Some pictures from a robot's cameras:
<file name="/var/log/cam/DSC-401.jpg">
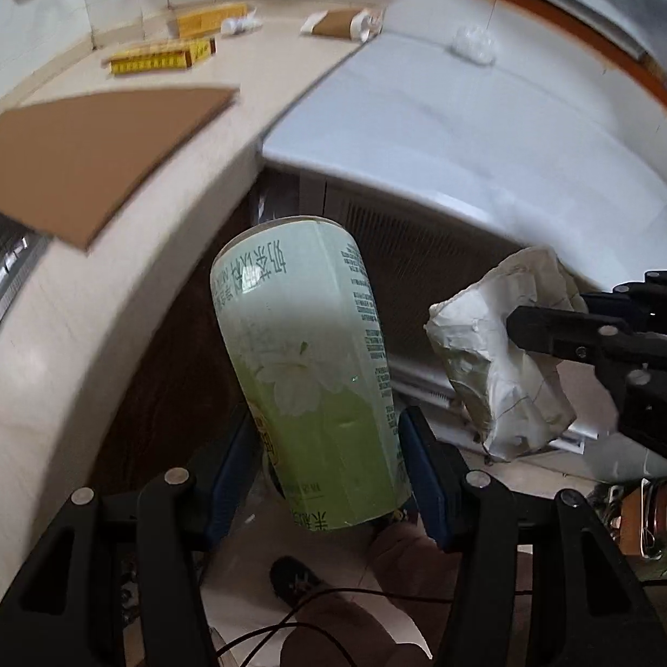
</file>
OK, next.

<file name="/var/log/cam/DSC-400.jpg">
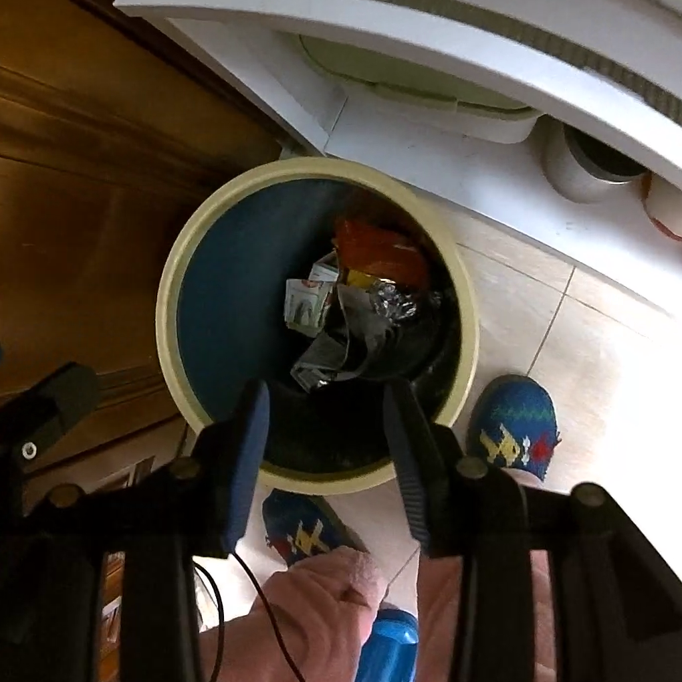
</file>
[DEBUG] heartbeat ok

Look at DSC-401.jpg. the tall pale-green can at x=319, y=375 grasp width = 4.4 centimeters
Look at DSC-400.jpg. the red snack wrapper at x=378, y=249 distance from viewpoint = 38.2 centimeters
